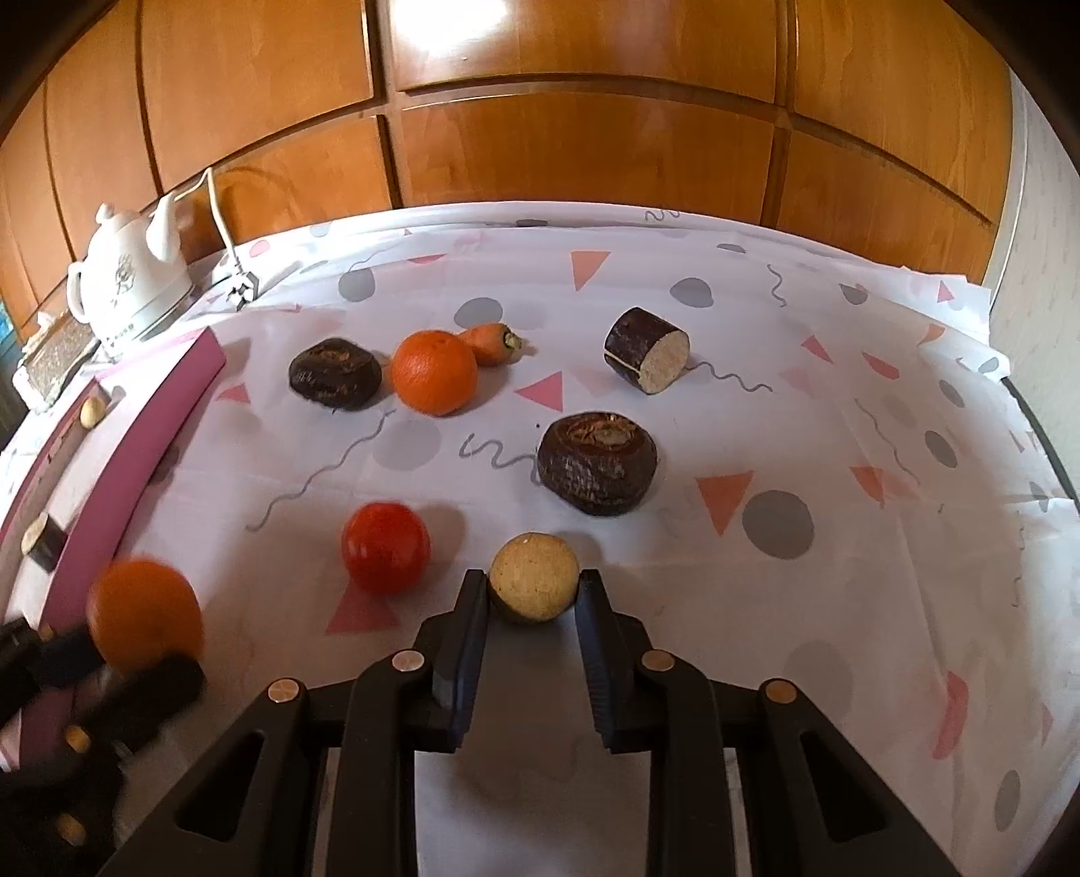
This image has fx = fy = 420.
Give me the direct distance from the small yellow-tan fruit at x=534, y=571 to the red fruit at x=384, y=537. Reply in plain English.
The distance of the small yellow-tan fruit at x=534, y=571 from the red fruit at x=384, y=537 is about 0.046 m.
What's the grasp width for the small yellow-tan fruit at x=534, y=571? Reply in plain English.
The small yellow-tan fruit at x=534, y=571 has a width of 0.025 m.
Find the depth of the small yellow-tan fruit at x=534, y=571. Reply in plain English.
The scene depth at the small yellow-tan fruit at x=534, y=571 is 0.109 m.
